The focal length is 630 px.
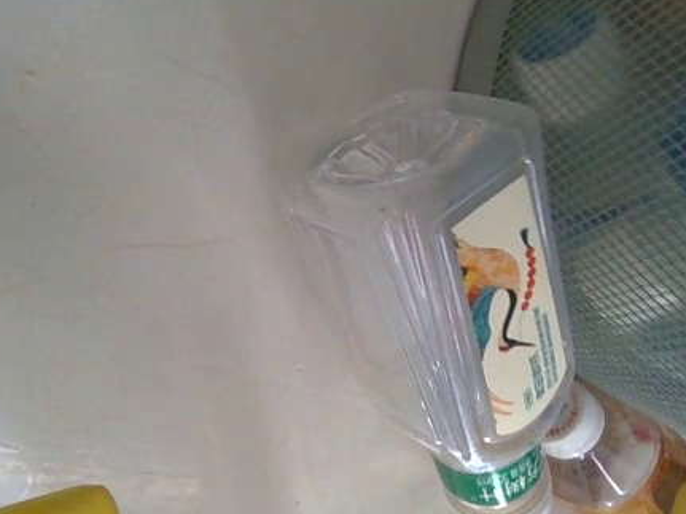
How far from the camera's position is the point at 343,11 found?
18.0cm

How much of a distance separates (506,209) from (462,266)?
0.059 ft

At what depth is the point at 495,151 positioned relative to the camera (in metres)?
0.149

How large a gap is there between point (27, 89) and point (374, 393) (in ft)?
0.418

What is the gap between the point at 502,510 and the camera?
0.216 m

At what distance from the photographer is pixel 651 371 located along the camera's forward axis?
0.176 meters

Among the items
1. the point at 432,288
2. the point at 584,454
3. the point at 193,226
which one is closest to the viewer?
the point at 432,288

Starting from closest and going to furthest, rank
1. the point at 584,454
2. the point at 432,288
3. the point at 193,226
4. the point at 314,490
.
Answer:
1. the point at 432,288
2. the point at 193,226
3. the point at 314,490
4. the point at 584,454

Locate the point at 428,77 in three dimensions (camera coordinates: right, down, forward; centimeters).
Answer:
(2.8, -5.8, 20.2)

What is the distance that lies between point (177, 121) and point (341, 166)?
0.043 metres

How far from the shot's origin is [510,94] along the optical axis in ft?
0.629

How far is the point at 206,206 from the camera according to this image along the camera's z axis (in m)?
0.172

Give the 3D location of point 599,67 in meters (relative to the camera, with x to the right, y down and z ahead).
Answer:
(0.072, -0.053, 0.172)

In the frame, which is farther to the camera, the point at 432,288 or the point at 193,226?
the point at 193,226

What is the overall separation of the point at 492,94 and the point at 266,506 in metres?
0.153

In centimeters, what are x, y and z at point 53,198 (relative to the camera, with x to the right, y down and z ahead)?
(-6.8, -1.4, 15.1)

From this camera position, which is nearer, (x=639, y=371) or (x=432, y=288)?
(x=432, y=288)

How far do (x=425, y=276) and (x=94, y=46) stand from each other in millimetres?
93

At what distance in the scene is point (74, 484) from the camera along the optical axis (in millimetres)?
170

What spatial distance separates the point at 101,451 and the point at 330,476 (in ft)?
0.269

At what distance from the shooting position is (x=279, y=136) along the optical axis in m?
0.179

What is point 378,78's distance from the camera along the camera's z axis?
192 millimetres

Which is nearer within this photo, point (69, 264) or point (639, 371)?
point (69, 264)
